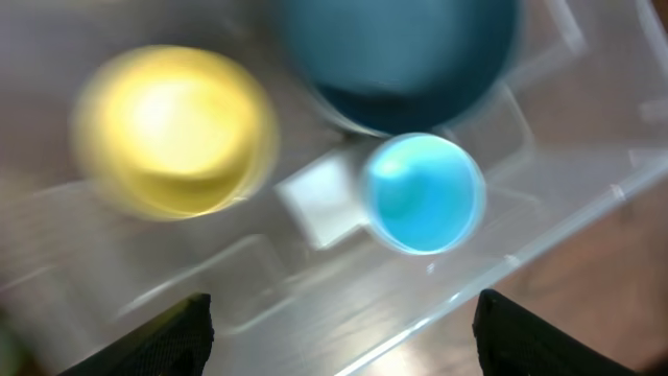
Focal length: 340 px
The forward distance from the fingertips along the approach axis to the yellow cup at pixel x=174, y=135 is 19.7 centimetres.
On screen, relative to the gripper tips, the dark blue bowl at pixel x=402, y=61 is higher.
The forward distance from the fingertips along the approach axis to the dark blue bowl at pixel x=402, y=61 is 23.1 centimetres.
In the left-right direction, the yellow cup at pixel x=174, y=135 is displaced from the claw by 13.2 centimetres to the left.
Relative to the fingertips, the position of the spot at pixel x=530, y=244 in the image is higher.
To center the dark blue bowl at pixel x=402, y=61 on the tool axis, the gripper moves 5.6 centimetres to the right and 4.3 centimetres up.
